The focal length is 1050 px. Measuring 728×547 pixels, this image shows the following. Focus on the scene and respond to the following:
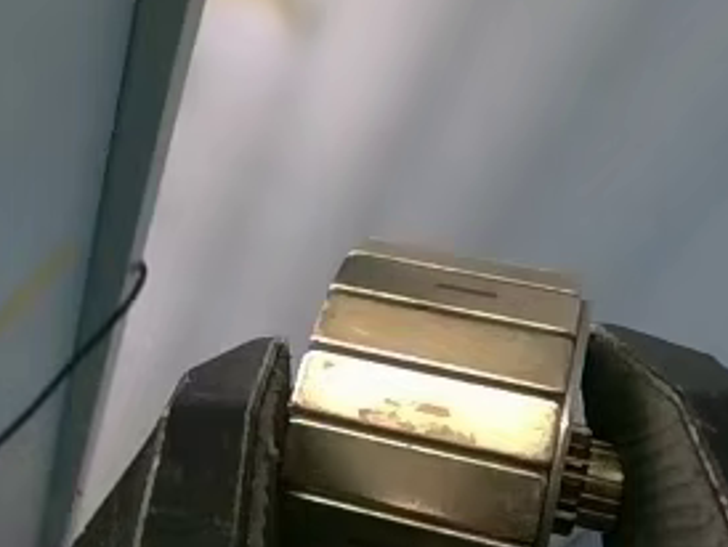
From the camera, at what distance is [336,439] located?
0.286 feet

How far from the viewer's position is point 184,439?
0.076 meters

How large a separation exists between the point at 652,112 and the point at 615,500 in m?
0.524

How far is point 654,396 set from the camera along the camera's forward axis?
83 mm

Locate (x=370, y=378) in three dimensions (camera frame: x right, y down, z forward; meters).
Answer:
(0.001, 0.009, 0.090)

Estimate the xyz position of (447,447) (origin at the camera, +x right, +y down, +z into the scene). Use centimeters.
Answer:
(0.7, 1.4, 8.5)

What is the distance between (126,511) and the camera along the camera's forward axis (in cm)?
7.1

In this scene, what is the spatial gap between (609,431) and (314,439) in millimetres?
25

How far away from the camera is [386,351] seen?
9.1cm

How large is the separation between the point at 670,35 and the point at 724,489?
1.682 ft

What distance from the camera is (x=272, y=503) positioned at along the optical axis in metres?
0.079

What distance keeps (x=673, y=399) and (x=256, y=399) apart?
32 millimetres

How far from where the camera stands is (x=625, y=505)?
0.087 m

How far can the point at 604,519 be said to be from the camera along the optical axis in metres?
0.088

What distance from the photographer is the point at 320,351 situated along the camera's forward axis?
9.3 cm

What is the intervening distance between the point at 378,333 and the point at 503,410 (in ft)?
0.043

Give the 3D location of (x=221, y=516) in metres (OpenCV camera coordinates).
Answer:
(-0.009, 0.016, 0.069)

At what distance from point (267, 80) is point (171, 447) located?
2.075 ft
